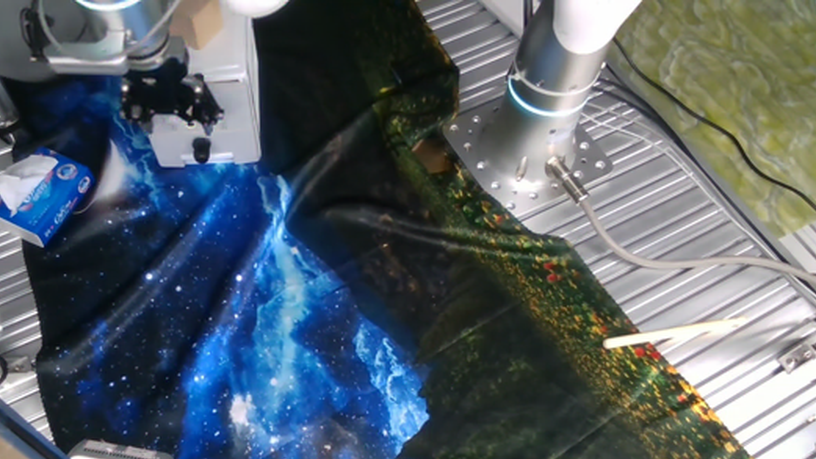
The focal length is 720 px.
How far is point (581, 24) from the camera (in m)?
0.919
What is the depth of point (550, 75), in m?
1.014
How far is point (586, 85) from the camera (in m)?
1.038
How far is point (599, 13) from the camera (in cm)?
90.5
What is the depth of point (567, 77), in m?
1.010
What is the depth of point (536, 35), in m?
0.988
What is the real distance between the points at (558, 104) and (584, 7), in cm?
18.4
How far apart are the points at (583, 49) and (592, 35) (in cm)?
2.6
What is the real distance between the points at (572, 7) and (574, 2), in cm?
0.7
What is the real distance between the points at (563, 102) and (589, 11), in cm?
17.2
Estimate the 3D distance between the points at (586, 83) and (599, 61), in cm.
3.8
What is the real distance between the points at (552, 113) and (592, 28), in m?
0.164
